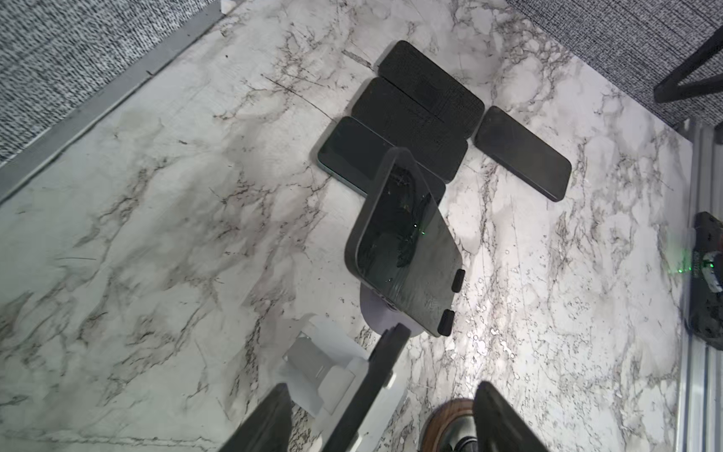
Query: So how far away from us is the dark phone at (355, 407) in this picture? Use m. Round it. Tell me briefly.
Result: About 0.11 metres.
Query: So how far away from us is the point at (188, 56) in this picture? Use m. Round it. Tell me briefly.
Result: About 0.33 metres.
Query: So how far away from us is the point at (329, 115) in this picture? Use m. Round it. Tell me briefly.
Result: About 0.35 metres.
Query: So how far away from us is the point at (658, 204) in this picture? Use m. Round it. Tell me briefly.
Result: About 0.42 metres.
Query: So how far away from us is the point at (359, 20) in this picture? Use m. Round it. Tell me briefly.
Result: About 0.40 metres.
Query: So how far away from us is the point at (213, 156) in this picture? Use m. Round it. Tell me briefly.
Result: About 0.30 metres.
